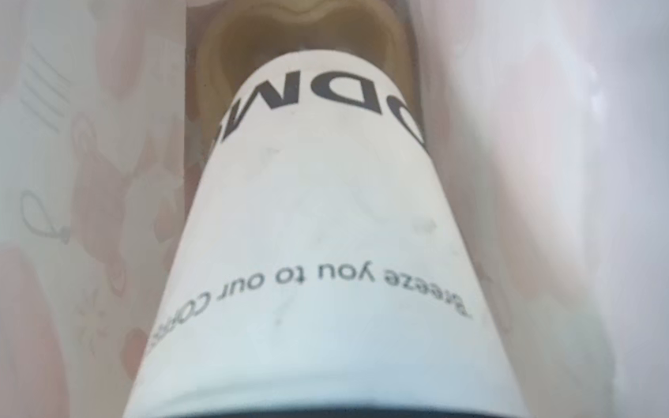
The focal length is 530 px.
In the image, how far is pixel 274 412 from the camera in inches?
2.57

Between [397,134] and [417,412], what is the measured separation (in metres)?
0.072

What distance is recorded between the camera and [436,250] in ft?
0.320

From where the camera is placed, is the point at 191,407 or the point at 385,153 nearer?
the point at 191,407

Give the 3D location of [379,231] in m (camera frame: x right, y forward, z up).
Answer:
(0.008, 0.095, -0.004)

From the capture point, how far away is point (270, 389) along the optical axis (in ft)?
0.231

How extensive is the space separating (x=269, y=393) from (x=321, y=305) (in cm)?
1.5

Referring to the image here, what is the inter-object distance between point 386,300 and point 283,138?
4.7 cm

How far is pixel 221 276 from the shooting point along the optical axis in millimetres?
90

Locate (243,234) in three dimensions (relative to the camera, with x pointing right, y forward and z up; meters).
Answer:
(-0.016, 0.096, -0.004)

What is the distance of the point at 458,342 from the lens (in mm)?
82

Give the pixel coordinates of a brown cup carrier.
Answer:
(303, 20)

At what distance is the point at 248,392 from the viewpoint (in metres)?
0.071

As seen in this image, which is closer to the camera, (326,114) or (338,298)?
(338,298)

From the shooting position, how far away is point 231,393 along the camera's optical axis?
0.236 ft

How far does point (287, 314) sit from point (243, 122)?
61mm

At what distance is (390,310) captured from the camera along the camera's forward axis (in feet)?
0.264
